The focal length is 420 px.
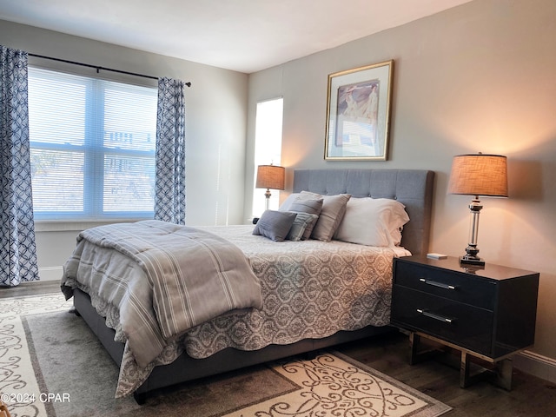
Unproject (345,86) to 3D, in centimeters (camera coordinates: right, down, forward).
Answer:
(65, -118, 404)

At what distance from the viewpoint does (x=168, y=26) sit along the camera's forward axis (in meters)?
3.90

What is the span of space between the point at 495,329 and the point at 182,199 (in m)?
3.59

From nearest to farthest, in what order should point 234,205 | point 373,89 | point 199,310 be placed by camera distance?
point 199,310
point 373,89
point 234,205

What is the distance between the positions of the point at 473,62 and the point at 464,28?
0.28 metres

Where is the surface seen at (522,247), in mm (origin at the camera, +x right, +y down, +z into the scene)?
(1592, 252, 2713)

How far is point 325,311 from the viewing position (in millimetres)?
2662

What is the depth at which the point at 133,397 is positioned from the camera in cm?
209

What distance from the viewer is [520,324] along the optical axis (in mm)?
2389

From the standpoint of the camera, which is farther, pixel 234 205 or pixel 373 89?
pixel 234 205

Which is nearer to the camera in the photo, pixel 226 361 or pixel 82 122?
pixel 226 361

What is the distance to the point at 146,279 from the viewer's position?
2.02m

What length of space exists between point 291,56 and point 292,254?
9.29 feet

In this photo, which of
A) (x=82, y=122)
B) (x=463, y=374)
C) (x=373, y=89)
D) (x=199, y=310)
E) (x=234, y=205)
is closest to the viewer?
(x=199, y=310)

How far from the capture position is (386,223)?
3188 mm

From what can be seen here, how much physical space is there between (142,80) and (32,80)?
110cm

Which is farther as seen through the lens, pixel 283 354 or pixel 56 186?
pixel 56 186

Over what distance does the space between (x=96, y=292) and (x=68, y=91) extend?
270 centimetres

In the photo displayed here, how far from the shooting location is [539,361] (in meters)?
2.62

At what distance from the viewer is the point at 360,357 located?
2.77 meters

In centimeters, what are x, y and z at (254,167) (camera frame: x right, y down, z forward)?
(-31, -54, 542)

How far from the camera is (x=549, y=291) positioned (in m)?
2.59

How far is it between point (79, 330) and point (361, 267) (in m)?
2.06
